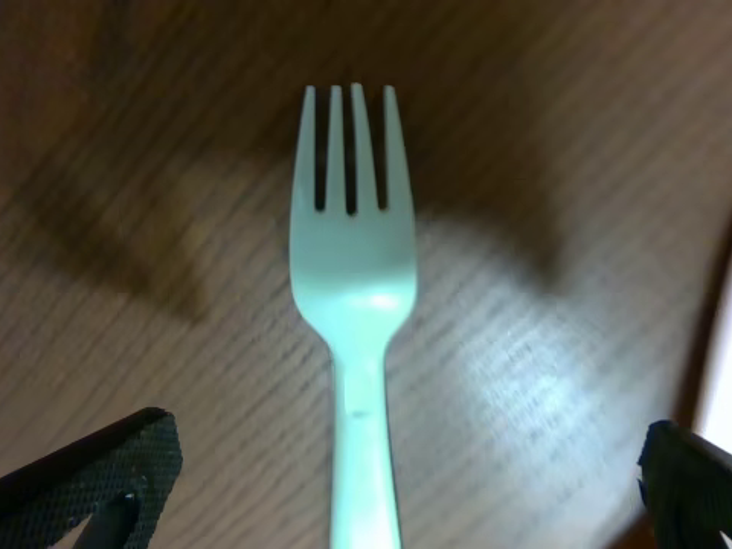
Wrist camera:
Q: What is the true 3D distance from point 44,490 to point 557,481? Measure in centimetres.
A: roughly 12.0 centimetres
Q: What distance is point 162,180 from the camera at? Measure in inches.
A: Its depth is about 4.1 inches.
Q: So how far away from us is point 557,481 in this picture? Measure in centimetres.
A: Close to 13.5 centimetres.
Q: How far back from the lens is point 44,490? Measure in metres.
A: The camera is 0.069 metres from point 44,490.
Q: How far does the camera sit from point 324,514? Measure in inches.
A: That's 5.6 inches.
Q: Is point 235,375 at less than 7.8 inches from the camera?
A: Yes.
